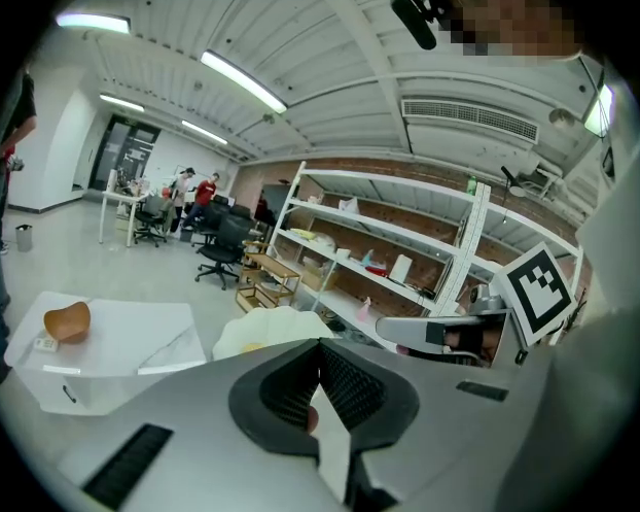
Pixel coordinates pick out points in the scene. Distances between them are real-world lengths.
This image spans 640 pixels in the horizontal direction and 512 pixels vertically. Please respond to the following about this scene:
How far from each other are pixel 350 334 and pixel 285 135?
13.323 ft

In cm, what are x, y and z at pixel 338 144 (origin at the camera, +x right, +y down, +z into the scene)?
(36.2, -224.1, 272.8)

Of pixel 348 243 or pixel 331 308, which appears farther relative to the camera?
pixel 348 243

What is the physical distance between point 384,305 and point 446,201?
51.91 inches

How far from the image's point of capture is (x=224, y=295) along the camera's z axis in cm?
181.3

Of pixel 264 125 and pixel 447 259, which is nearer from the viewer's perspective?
pixel 447 259

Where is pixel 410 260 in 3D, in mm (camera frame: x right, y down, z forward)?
(850, 34, 1338)

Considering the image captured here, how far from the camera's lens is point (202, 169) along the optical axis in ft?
13.587

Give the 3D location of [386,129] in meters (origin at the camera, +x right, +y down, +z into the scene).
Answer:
(0.965, -1.857, 1.803)

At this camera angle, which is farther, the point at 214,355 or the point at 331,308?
the point at 331,308

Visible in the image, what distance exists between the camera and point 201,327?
3.791 ft

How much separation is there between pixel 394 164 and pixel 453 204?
120.4 centimetres

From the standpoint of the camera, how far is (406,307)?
1.601m

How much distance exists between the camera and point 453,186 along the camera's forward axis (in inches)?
57.76

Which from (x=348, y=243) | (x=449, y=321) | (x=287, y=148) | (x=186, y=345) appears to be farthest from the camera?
(x=287, y=148)

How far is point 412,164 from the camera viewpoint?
5.910 feet

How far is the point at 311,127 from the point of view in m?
2.448

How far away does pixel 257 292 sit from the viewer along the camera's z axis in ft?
6.593

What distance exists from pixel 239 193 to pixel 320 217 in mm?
3726

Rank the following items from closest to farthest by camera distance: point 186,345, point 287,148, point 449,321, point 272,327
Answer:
point 449,321 → point 186,345 → point 272,327 → point 287,148

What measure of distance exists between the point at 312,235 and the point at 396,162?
5.403 feet

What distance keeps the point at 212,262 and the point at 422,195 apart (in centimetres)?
332.0

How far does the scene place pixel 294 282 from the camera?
1.650 metres
